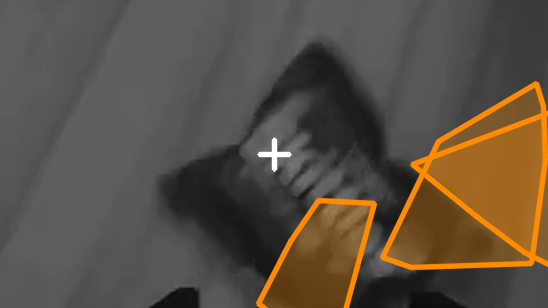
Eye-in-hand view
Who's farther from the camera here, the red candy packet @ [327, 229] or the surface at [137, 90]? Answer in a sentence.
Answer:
Ranking the red candy packet @ [327, 229] and the surface at [137, 90] by depth, the farther comes out as the surface at [137, 90].
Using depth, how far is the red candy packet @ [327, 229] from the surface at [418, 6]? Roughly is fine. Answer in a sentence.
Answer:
Measured in 3D, the distance from the red candy packet @ [327, 229] to the surface at [418, 6] is 4 inches.
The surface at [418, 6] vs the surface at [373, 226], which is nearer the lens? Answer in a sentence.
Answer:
Between the surface at [373, 226] and the surface at [418, 6], the nearer to the camera turns out to be the surface at [373, 226].
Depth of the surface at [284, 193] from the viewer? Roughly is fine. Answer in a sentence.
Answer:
The camera is separated from the surface at [284, 193] by 6 inches.
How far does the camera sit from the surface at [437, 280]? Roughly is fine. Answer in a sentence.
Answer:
Relative to the camera, the surface at [437, 280] sits at a depth of 7 inches.
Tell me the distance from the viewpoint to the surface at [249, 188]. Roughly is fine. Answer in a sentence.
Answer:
The camera is separated from the surface at [249, 188] by 6 inches.
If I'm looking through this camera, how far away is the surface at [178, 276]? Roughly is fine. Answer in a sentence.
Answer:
The surface at [178, 276] lies at roughly 6 inches from the camera.
